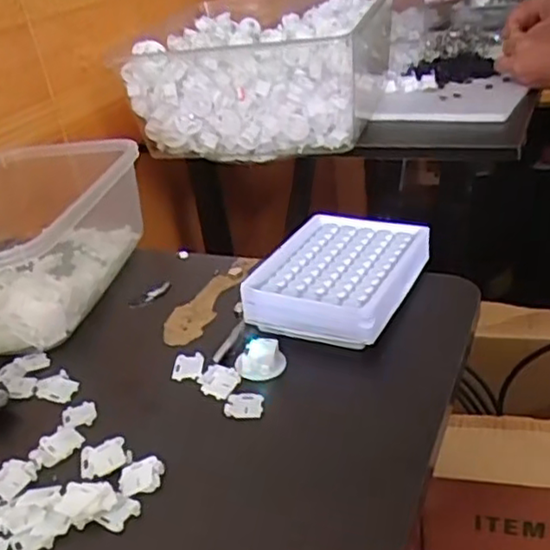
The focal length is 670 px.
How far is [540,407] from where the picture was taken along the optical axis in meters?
0.752

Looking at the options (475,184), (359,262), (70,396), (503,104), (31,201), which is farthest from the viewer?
(503,104)

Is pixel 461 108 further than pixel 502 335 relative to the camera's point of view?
Yes

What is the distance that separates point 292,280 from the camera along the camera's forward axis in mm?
474

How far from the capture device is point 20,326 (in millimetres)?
484

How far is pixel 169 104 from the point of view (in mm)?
769

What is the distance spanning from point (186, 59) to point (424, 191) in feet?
1.087

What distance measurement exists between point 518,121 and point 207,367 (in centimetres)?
57.8

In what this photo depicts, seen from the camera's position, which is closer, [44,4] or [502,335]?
[502,335]

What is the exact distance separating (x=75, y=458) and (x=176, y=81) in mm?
496

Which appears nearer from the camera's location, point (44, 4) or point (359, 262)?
point (359, 262)

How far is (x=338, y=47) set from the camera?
0.758 meters

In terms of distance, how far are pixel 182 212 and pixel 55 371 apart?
0.521 metres

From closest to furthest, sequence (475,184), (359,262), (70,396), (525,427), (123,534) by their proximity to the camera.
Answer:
1. (123,534)
2. (70,396)
3. (359,262)
4. (525,427)
5. (475,184)

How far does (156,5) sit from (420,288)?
581 millimetres

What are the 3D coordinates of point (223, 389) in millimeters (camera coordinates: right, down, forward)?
(-32, 72, 421)

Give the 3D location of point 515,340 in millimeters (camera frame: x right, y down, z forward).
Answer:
(249, 68, 689)

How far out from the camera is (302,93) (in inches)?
28.35

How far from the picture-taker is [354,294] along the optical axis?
0.450 metres

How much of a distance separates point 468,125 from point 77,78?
48.0 cm

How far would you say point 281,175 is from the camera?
1.272 metres

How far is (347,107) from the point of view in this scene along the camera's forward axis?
28.28 inches

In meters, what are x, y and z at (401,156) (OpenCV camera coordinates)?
(0.149, -0.139, 0.785)
